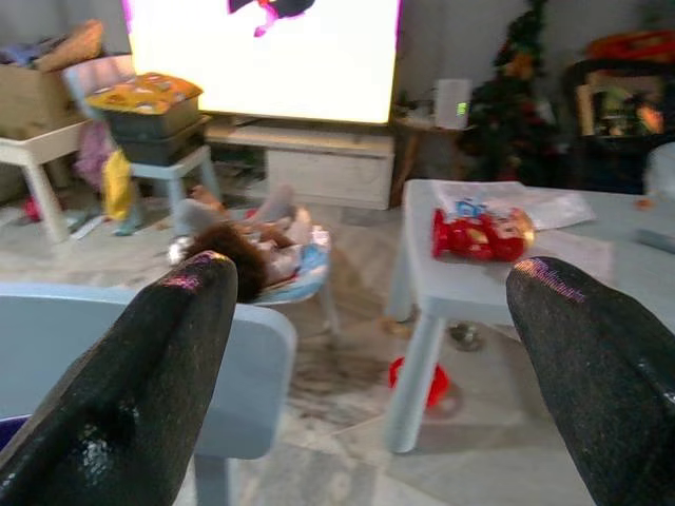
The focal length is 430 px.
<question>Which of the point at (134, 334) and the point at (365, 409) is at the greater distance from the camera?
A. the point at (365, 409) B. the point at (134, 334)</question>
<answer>A</answer>
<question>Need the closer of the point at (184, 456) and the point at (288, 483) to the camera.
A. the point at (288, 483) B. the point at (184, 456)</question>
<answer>B</answer>
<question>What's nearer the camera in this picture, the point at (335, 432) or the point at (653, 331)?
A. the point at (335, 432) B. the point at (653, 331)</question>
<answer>B</answer>
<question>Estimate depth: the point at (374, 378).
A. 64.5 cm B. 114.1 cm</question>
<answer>B</answer>
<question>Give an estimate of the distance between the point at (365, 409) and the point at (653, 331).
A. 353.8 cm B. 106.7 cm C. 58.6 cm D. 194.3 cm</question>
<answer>B</answer>
